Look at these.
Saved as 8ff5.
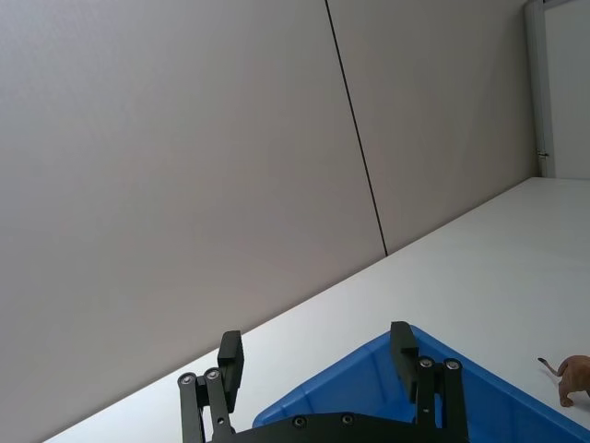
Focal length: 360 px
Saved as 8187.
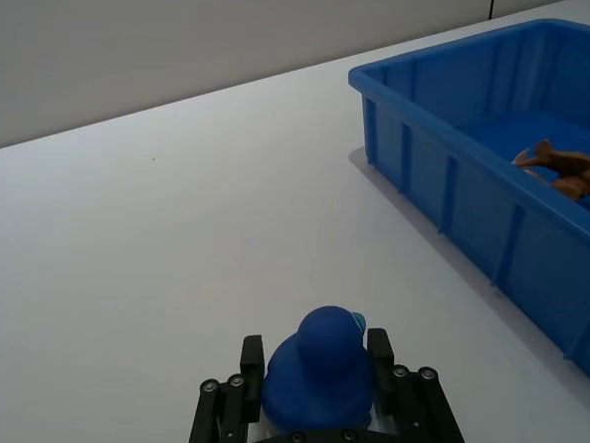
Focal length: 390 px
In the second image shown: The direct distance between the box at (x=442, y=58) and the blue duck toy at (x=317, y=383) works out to 240 millimeters.
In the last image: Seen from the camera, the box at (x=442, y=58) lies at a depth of 279 millimeters.
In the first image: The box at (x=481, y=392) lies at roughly 282 millimeters from the camera.
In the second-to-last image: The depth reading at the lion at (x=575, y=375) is 293 millimeters.
